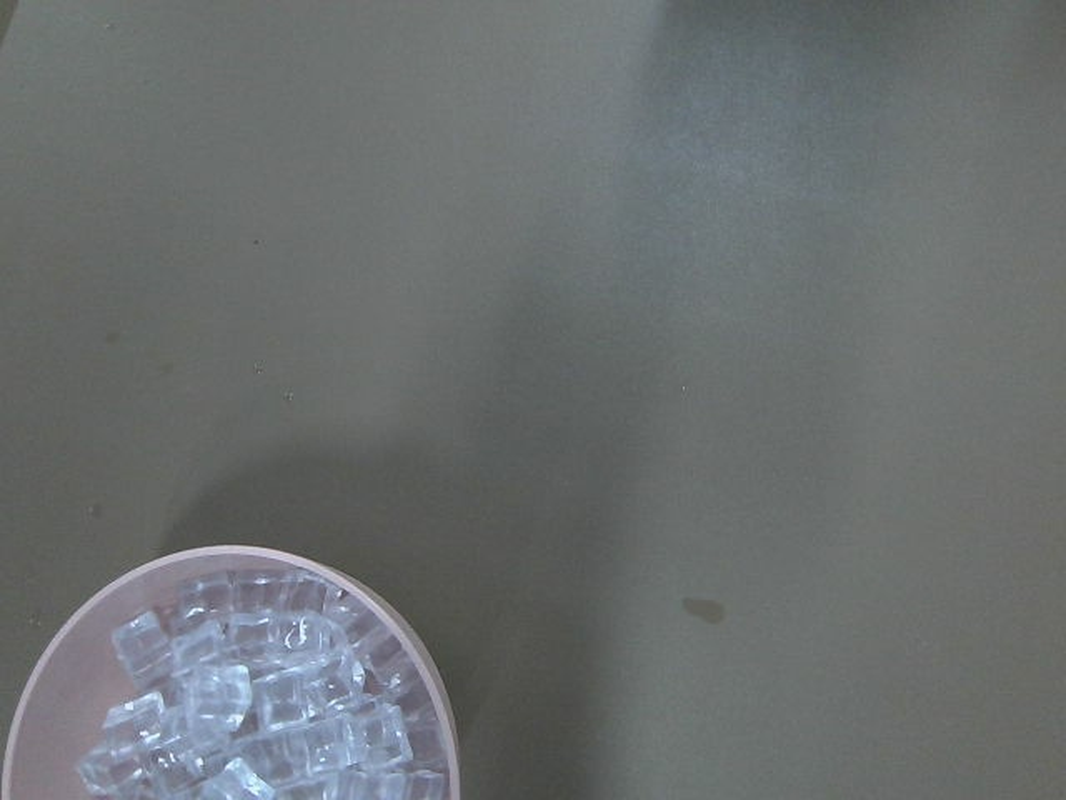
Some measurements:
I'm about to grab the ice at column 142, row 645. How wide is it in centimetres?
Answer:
2.3
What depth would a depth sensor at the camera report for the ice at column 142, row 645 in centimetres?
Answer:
36.2
